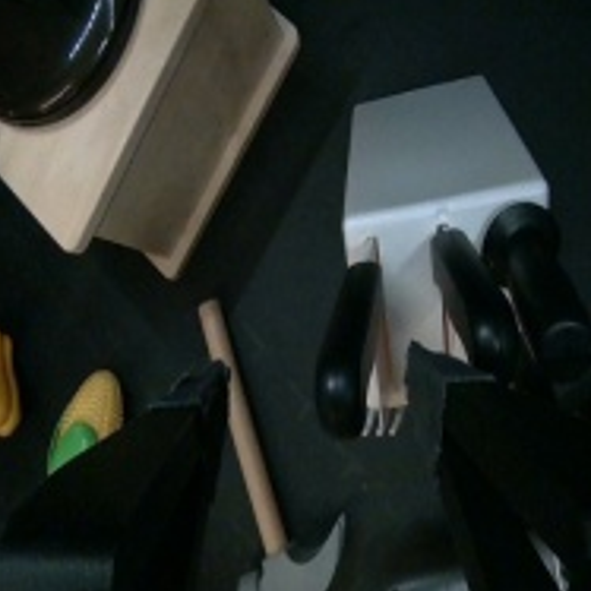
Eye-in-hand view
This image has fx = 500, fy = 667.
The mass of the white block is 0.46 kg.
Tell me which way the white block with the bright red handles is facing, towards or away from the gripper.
The handles are black, and face the gripper.
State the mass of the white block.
The white block has a mass of 0.46 kg.
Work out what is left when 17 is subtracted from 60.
Subtracting 17 from 60 leaves 43.
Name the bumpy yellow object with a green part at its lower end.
A toy ear of corn.
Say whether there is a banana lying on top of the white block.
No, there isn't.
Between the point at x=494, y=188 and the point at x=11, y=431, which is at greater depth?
point at x=11, y=431
